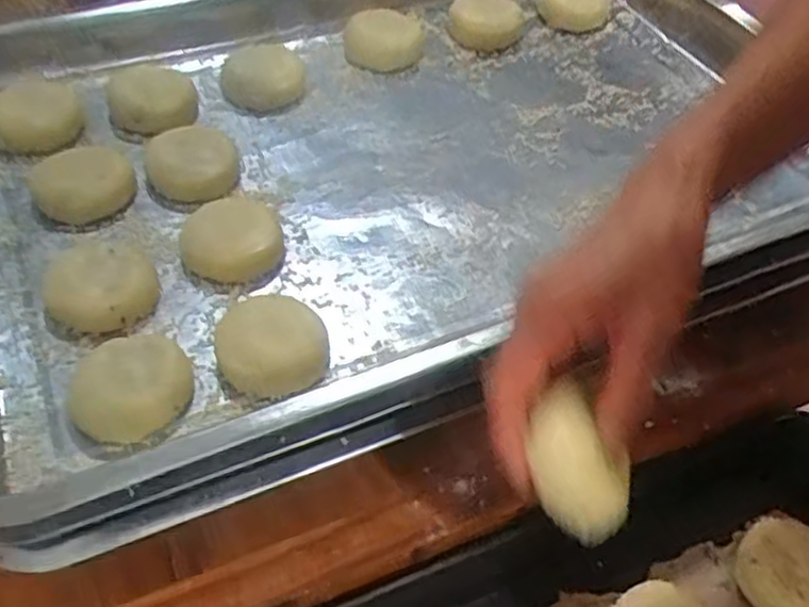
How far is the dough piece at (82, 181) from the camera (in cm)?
49.2
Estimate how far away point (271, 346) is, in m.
0.401
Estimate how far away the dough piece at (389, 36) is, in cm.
63.8
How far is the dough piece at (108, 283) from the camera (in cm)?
43.5
